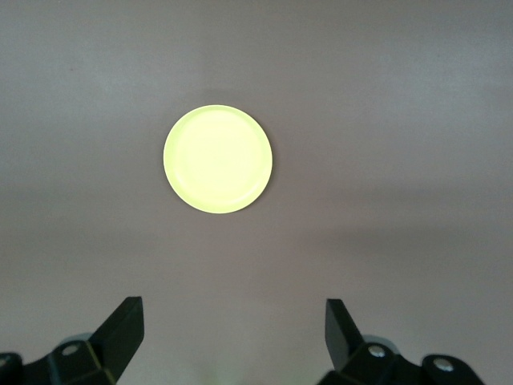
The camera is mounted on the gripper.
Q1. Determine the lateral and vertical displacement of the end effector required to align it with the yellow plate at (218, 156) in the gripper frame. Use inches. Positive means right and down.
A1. (-2.2, -3.2)

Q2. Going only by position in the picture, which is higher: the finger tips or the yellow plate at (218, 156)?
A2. the yellow plate at (218, 156)

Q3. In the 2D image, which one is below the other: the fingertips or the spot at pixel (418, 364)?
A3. the spot at pixel (418, 364)

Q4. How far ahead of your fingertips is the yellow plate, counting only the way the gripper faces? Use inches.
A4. 15.2

